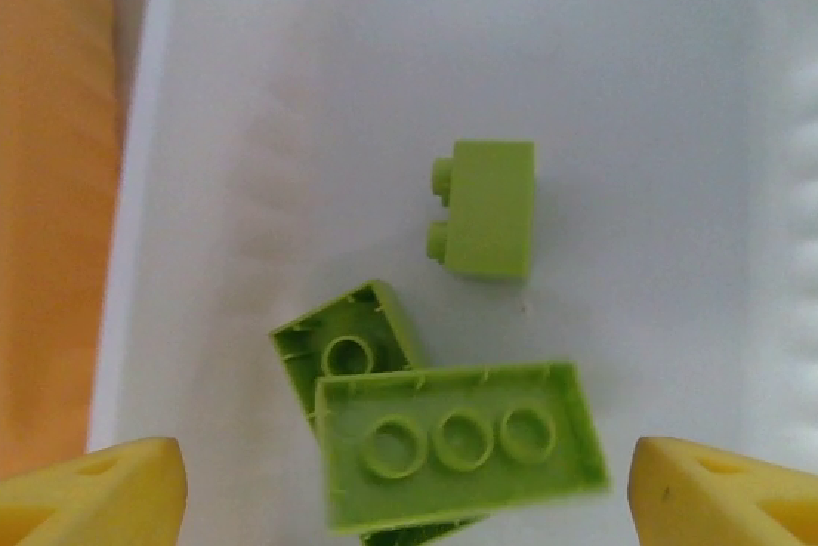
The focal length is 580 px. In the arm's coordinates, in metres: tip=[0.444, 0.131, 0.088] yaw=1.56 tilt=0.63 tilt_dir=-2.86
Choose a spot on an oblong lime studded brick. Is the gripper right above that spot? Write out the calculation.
Oblong lime studded brick: at (457, 444)
Spot straight below the gripper: (433, 440)
Error right in the picture ≈ 0.005 m
Error up in the picture ≈ -0.001 m
Picture right, in the arm's axes = (cos(yaw), sin(yaw)) = (cos(1.56), sin(1.56)) = (0.011, 1.000)
Picture up, in the arm's axes = (-sin(yaw), cos(yaw)) = (-1.000, 0.011)
Move = error right × picture right + error up × picture up = 0.005 × (0.011, 1.000) + (-0.001) × (-1.000, 0.011) = (0.001, 0.005) m
Target = tip + move = (0.444, 0.131) + (0.001, 0.005) = (0.445, 0.136) m
Length of the move = √(0.001² + 0.005²) = 0.005 m
Lined up (within 0.02 m)? 0.005 < 0.02, so yes
